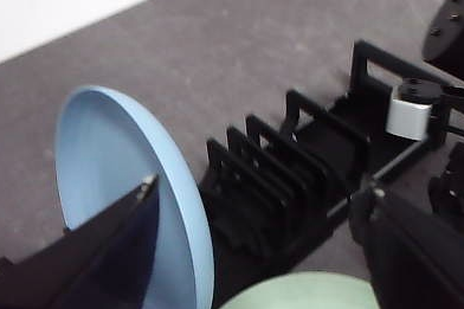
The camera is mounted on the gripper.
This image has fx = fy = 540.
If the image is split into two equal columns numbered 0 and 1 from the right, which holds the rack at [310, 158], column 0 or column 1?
column 0
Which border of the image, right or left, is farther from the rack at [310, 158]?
left
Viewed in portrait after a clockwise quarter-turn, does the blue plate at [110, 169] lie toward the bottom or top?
top
